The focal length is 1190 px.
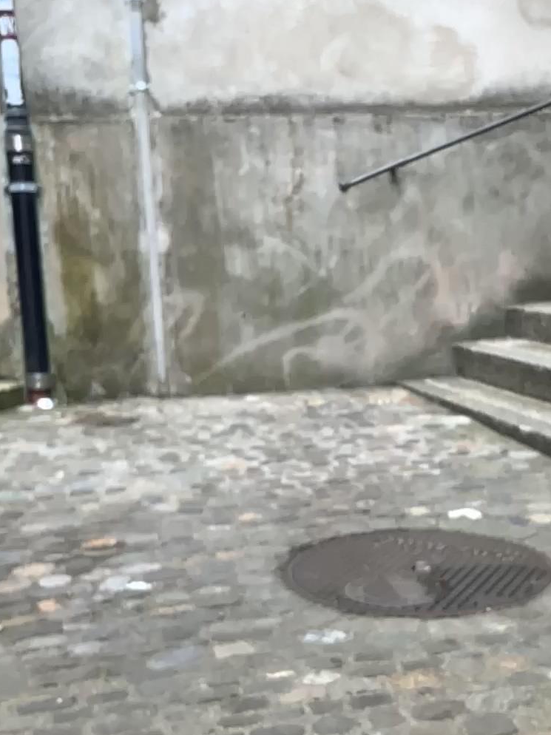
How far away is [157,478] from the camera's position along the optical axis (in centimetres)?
413

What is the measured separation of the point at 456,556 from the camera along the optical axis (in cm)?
319

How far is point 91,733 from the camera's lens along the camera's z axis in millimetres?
2195

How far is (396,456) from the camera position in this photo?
14.1 ft

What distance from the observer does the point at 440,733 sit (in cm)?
214

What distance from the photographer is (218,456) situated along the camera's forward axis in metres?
4.41

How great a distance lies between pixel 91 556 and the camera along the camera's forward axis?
10.9ft

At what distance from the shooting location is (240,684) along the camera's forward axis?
241cm

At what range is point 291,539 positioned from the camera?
11.2 feet
